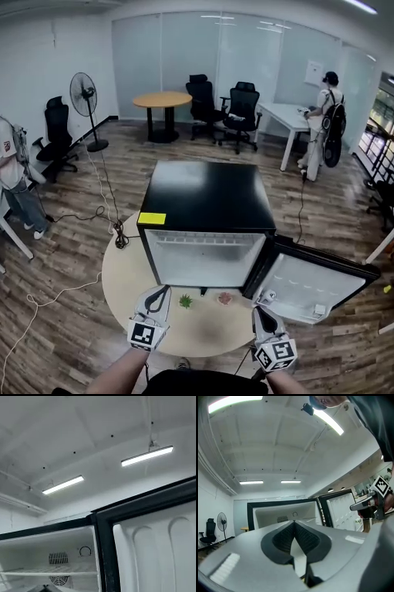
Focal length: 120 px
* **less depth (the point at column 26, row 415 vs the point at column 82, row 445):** point at column 26, row 415
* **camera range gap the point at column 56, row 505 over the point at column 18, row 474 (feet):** 4
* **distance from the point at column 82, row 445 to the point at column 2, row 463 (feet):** 8
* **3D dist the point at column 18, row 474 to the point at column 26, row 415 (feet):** 7
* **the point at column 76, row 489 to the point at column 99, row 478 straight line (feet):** 3
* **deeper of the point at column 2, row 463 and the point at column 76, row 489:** point at column 76, row 489
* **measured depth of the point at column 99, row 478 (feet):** 16
